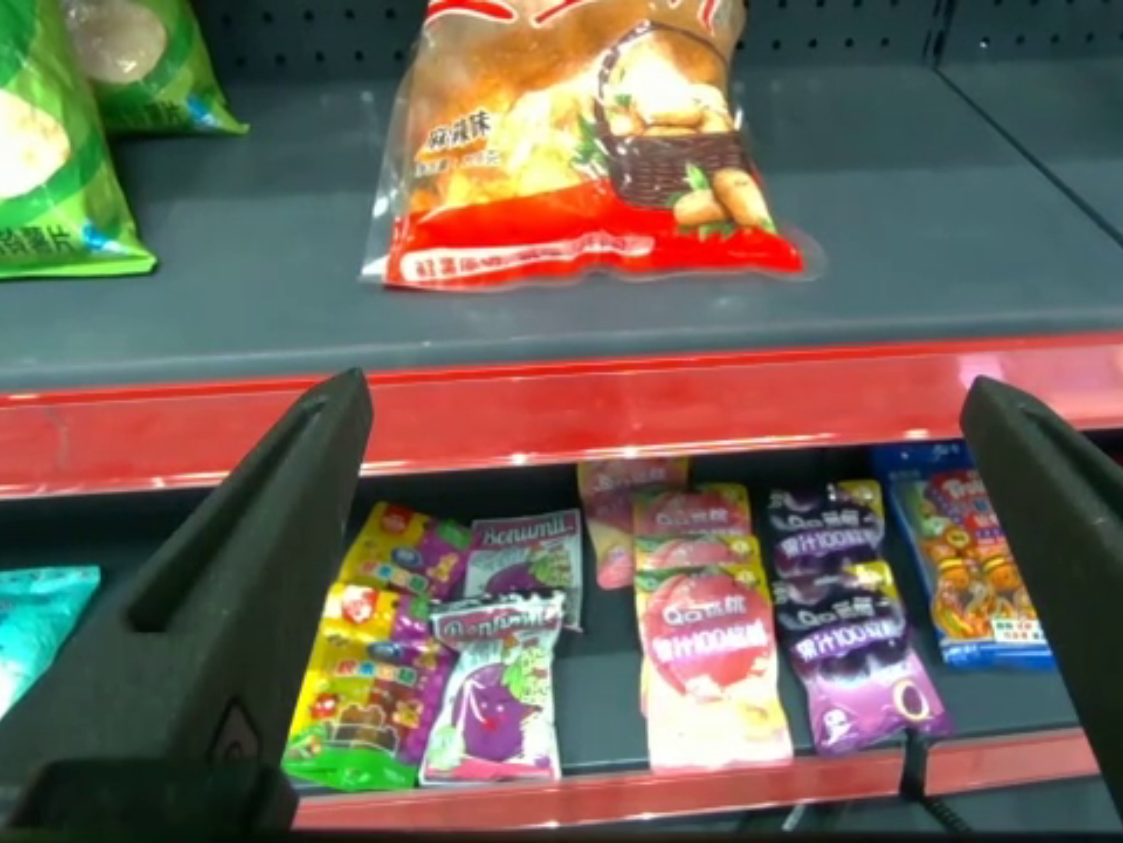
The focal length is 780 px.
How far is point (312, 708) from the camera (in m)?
0.61
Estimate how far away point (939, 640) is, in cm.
64.8
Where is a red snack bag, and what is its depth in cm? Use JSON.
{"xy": [572, 172], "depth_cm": 31.2}
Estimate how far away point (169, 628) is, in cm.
7.8
